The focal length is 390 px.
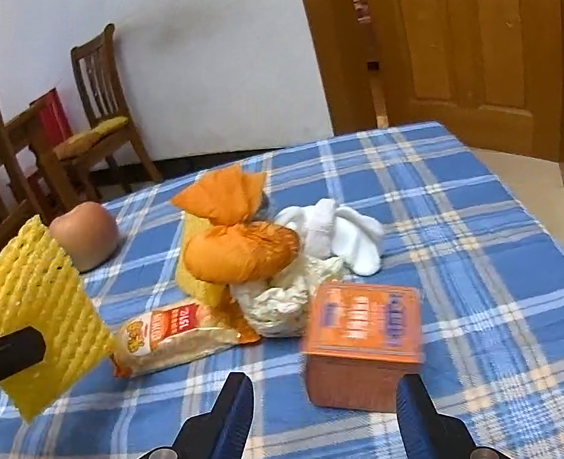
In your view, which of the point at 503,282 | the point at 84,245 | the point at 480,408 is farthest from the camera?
the point at 84,245

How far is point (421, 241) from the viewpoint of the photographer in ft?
0.86

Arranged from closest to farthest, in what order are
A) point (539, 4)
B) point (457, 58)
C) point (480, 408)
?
point (480, 408) < point (539, 4) < point (457, 58)

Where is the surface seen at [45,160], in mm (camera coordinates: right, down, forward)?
(-854, -273, 1211)

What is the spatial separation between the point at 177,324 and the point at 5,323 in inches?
4.24

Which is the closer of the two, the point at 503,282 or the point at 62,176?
the point at 503,282

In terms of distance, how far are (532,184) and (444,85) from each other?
1.802ft

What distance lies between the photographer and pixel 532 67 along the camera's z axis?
1.14 metres

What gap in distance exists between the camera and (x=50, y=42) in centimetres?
177.2

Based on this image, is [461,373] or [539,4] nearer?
[461,373]

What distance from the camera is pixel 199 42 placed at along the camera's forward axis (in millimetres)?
1488

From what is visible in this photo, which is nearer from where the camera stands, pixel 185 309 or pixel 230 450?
pixel 230 450

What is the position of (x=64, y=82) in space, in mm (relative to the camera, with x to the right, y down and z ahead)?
(-1283, -889, 1932)

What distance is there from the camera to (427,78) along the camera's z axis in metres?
1.47

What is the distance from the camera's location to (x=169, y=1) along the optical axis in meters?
1.41

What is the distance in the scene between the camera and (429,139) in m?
0.41

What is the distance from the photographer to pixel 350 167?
38.6cm

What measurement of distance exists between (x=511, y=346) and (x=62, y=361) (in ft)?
0.78

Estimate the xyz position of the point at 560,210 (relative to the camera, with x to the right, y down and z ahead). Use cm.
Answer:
(89.9, -9.1, 104.4)

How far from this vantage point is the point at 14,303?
16.1 cm

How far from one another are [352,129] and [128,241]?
1.21 metres

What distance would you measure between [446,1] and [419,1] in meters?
0.11

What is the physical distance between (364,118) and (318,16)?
0.47m
